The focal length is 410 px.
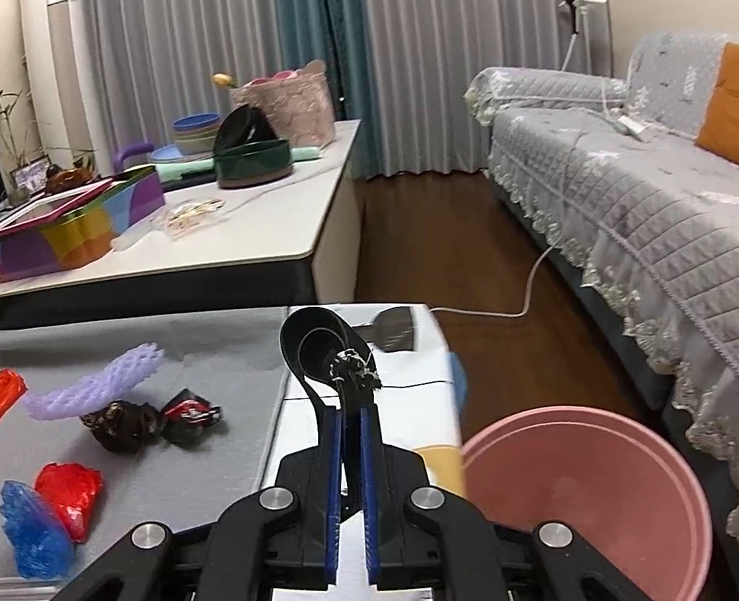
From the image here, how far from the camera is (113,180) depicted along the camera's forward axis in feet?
1.656

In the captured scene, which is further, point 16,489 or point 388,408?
point 388,408

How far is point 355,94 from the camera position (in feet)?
6.325

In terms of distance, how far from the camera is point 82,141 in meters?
1.602

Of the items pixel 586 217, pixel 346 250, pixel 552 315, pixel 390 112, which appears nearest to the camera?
pixel 346 250

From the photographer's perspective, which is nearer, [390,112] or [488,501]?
[488,501]

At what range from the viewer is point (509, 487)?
1.263 ft

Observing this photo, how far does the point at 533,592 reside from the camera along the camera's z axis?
0.193 feet

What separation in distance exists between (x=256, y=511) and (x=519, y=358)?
84.6 centimetres

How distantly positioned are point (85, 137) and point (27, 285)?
5.680 ft

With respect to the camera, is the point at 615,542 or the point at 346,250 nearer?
the point at 615,542

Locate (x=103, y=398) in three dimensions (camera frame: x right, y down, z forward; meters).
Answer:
(-0.208, 0.075, 0.268)

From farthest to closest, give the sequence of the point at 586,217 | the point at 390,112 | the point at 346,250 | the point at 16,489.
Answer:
the point at 390,112
the point at 586,217
the point at 346,250
the point at 16,489

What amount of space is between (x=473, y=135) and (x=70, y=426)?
217.7 centimetres

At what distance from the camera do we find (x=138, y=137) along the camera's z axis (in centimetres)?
200.0

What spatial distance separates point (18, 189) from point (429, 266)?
1.780 meters

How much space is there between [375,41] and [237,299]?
1.904 metres

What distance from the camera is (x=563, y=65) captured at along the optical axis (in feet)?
5.499

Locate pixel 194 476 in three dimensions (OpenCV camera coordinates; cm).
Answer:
(-13.7, 13.8, 28.3)

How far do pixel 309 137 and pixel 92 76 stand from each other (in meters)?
1.763

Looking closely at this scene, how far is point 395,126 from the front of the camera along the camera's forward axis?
2047 mm

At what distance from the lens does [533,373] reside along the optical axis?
2.597ft

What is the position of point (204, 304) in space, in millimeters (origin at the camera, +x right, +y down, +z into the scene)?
(-173, 3, 410)
